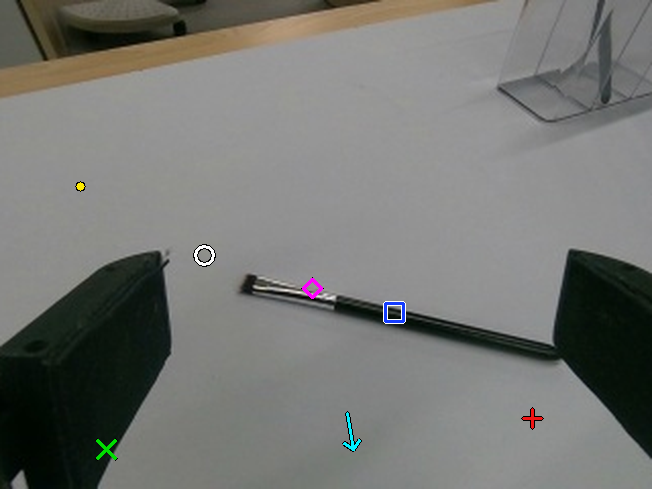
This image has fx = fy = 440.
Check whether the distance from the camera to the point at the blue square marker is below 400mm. yep
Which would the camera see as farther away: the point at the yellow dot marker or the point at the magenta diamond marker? the point at the yellow dot marker
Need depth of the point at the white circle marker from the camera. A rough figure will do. 229mm
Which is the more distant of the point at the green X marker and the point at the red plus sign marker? the point at the red plus sign marker
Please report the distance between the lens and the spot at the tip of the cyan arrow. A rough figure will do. 169mm
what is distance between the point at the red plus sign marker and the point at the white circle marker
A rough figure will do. 167mm
